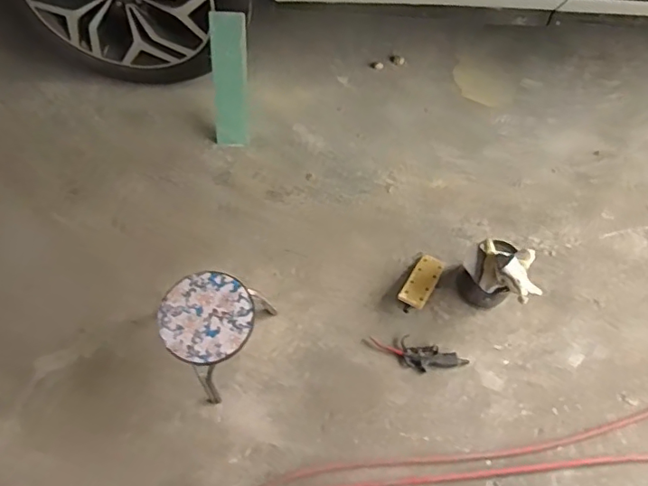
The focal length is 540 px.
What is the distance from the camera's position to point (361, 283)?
1574 mm

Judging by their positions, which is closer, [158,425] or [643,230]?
[158,425]

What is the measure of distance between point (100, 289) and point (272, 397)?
2.008 feet

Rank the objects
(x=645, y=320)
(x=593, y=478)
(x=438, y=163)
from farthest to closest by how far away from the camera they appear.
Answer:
(x=438, y=163), (x=645, y=320), (x=593, y=478)

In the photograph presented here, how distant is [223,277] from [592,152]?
123.9 centimetres

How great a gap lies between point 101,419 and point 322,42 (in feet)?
4.509

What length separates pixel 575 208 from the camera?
163.9 centimetres

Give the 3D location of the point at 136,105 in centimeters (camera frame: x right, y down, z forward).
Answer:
(-65.3, -47.9, 188.0)

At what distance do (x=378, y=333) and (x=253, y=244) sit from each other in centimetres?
46.3

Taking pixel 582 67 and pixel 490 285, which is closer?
pixel 490 285

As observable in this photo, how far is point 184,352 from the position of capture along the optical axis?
1275 millimetres

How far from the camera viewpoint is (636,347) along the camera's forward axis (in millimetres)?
1450

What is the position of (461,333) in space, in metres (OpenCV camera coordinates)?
(0.380, 0.251, 1.485)

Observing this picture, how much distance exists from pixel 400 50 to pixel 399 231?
693 millimetres

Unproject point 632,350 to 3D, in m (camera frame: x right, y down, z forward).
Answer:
(0.833, 0.292, 1.447)

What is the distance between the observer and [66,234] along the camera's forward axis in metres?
1.659

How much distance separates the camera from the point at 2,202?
171.5 centimetres

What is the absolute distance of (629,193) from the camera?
166.0 centimetres

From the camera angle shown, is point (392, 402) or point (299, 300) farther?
point (299, 300)

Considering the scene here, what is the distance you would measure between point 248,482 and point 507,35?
5.288 ft

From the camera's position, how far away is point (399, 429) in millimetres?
1382

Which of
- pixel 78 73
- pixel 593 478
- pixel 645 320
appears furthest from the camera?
pixel 78 73

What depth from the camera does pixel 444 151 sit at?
67.01 inches
